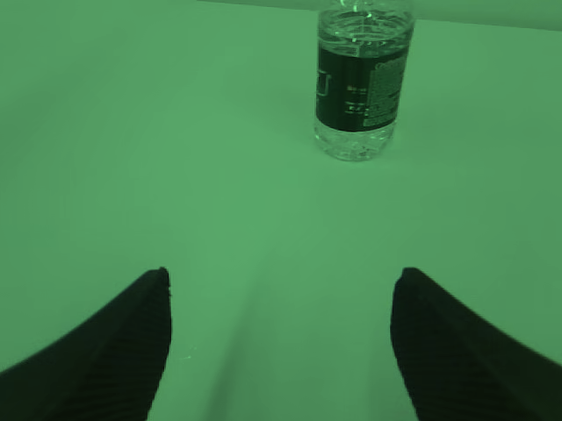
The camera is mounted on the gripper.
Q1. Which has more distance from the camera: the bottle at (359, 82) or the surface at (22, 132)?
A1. The surface at (22, 132)

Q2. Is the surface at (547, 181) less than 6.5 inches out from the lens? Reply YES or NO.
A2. NO

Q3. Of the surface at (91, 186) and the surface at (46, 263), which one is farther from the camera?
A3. The surface at (91, 186)

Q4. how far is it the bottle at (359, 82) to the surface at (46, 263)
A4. 8.4 inches

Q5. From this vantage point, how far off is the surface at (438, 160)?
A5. 12.3 inches

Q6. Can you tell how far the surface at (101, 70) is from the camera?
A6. 16.7 inches

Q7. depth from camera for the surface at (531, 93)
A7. 14.8 inches

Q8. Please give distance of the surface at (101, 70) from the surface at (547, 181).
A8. 15.6 inches

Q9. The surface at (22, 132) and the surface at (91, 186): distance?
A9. 4.0 inches

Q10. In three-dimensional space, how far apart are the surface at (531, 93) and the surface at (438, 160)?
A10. 5.3 inches

